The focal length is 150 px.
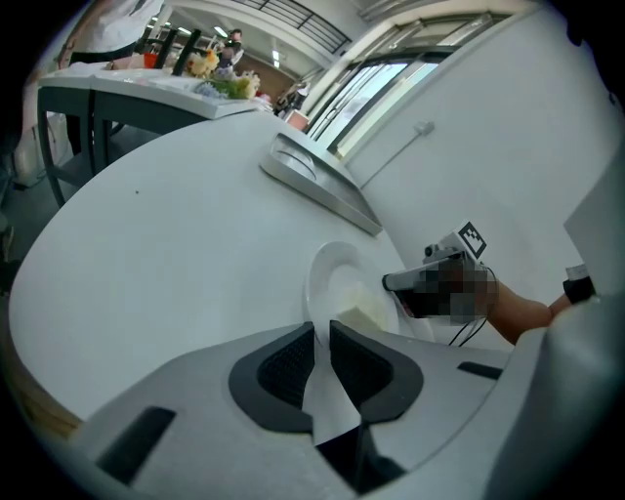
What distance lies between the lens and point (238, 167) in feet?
0.594

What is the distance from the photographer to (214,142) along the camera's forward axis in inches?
7.12

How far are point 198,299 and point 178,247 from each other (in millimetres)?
42

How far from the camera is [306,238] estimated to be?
18.6 cm

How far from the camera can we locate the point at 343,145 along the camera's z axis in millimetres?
1619

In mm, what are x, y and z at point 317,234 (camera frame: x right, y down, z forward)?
(3, -21, 208)

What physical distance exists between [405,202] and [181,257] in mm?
802

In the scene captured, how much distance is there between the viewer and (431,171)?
1.797 feet

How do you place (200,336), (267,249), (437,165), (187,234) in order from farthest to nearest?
(437,165), (267,249), (187,234), (200,336)

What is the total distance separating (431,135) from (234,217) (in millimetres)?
995

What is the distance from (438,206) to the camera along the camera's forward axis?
510 mm

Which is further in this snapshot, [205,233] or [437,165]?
[437,165]

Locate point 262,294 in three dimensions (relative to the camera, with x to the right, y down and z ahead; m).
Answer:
(-0.042, 0.036, 0.110)

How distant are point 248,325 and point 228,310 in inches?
0.69

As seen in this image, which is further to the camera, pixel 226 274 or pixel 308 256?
pixel 308 256

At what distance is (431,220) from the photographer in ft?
1.743

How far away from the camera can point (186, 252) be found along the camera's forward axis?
0.286 feet

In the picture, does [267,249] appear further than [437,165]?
No

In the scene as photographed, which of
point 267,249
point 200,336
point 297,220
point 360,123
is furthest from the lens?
point 360,123

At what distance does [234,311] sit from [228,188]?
0.132m

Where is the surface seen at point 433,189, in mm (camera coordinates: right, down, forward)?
(532, -270, 537)

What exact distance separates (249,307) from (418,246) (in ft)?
2.202

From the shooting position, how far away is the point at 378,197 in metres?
0.760
